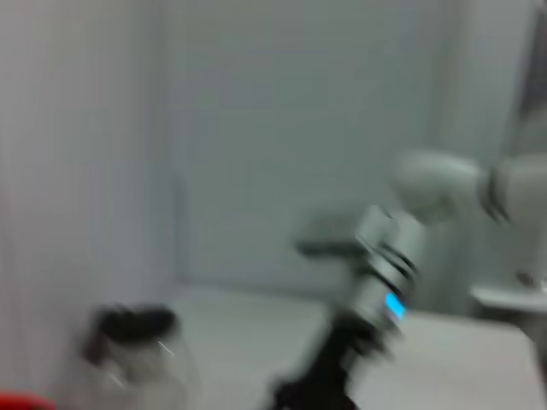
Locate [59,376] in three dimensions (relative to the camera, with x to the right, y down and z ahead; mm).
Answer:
(-262, 212, 661)

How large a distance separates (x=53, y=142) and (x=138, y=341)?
10.07 inches

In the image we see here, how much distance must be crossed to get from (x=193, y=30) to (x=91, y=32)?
0.640ft

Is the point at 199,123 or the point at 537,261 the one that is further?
the point at 537,261

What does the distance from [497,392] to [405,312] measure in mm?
205

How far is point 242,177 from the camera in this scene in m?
0.872

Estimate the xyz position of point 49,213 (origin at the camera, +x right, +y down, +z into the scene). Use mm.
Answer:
(-255, 6, 612)

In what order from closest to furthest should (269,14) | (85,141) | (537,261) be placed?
(85,141)
(269,14)
(537,261)

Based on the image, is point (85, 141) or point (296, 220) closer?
point (85, 141)

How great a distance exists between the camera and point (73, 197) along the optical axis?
0.655 m

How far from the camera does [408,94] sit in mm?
780

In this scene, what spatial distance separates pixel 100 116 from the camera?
2.278 feet

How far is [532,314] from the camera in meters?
1.316

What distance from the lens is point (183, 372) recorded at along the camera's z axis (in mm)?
678

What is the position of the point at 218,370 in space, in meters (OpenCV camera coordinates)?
(-0.067, 0.220, 0.708)

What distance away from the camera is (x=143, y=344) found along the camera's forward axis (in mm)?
635

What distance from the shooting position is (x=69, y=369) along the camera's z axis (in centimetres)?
67.9

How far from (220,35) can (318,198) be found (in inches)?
11.83

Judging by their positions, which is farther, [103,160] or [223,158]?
[223,158]

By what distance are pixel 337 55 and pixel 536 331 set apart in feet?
3.137

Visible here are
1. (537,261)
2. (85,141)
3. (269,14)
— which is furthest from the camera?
(537,261)

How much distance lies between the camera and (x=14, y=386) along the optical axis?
584 mm

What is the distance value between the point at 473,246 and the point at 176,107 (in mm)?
583
